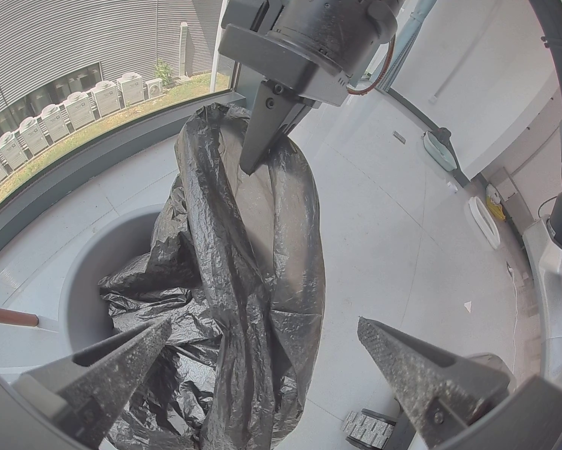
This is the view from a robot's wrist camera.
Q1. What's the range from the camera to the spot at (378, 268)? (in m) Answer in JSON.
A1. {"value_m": 0.578}

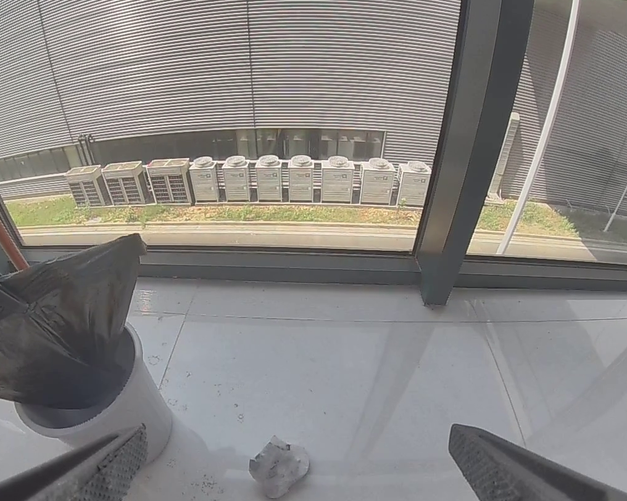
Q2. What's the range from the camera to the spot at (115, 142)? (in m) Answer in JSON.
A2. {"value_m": 0.756}

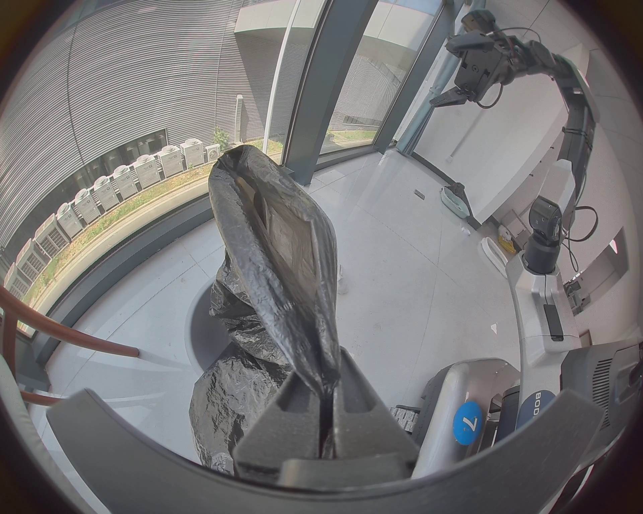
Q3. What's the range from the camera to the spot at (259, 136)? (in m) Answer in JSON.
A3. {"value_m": 0.631}

